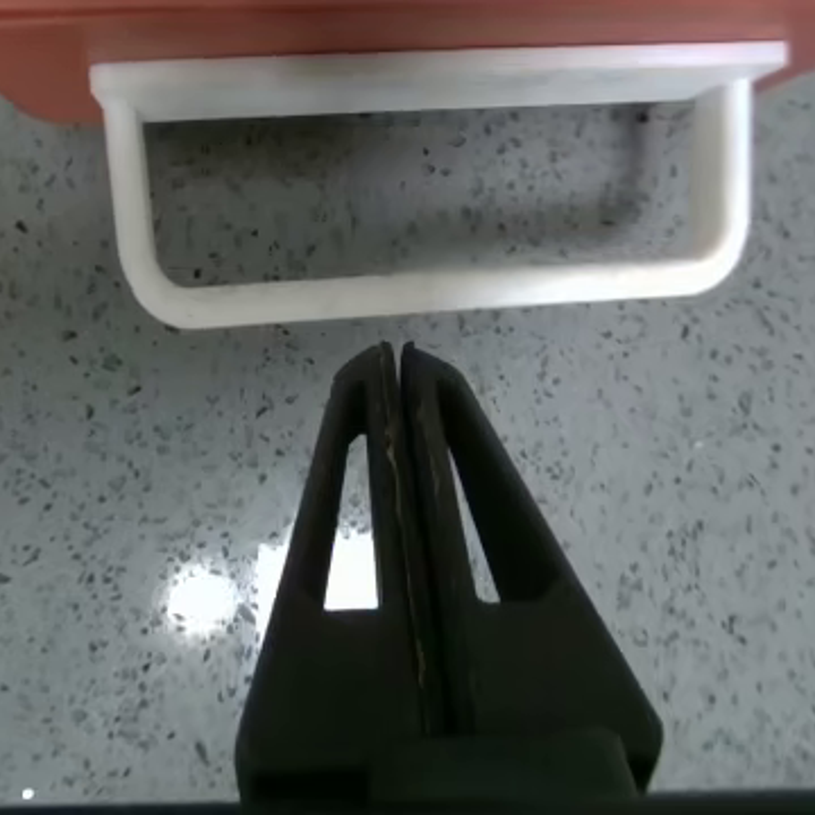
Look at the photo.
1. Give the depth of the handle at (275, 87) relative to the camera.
Roughly 0.149 m
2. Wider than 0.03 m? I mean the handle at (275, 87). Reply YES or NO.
YES
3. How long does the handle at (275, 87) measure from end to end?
Roughly 0.147 m
